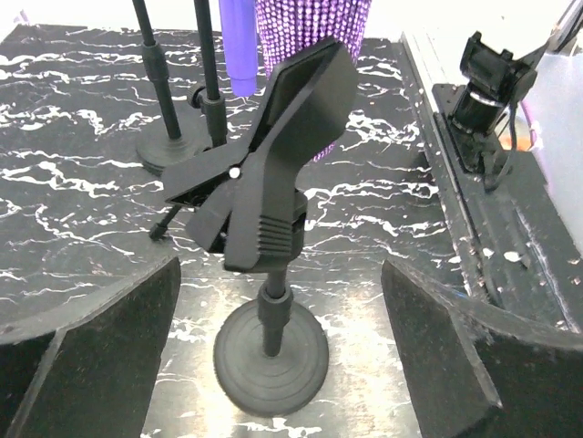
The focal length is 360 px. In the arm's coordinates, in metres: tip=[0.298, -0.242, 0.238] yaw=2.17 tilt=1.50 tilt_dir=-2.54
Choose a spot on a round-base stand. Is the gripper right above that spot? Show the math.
Round-base stand: at (268, 387)
Where the gripper would land: (280, 265)
Gap right in the image ~ -0.007 m
Gap up in the image ~ -0.005 m
Image right, in the arm's axes = (cos(yaw), sin(yaw)) = (cos(2.17), sin(2.17)) = (-0.564, 0.826)
Image up, in the arm's axes = (-sin(yaw), cos(yaw)) = (-0.826, -0.564)
Move = gap right * image right + gap up * image up = -0.007 * (-0.564, 0.826) + (-0.005) * (-0.826, -0.564) = (0.008, -0.003) m
New position = tip + move = (0.298, -0.242) + (0.008, -0.003) = (0.306, -0.245) m
Length of the move = sqrt(0.008**2 + (-0.003)**2) = 0.009 m
Lined up (within 0.02 m)? 0.009 < 0.02, so yes
